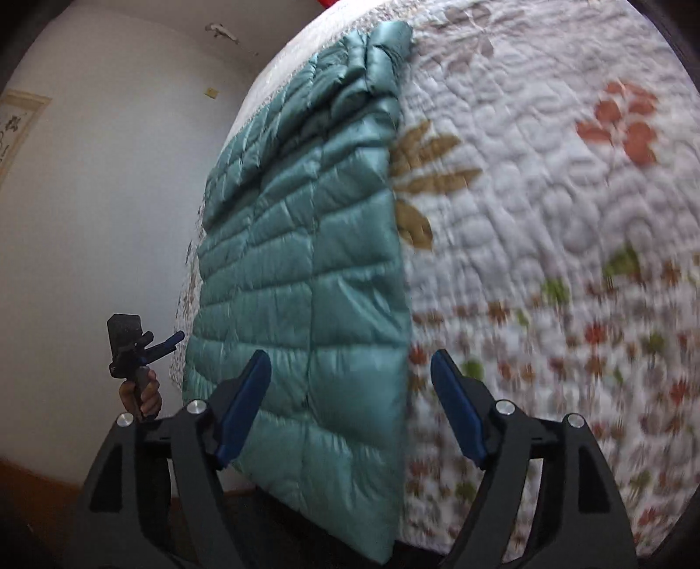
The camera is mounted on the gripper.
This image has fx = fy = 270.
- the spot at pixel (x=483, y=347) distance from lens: 0.120m
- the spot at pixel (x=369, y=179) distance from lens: 0.169m
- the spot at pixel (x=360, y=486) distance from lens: 0.121m
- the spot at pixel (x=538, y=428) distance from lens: 0.063m
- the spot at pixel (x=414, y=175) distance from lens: 0.176m
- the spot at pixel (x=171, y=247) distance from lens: 1.128m
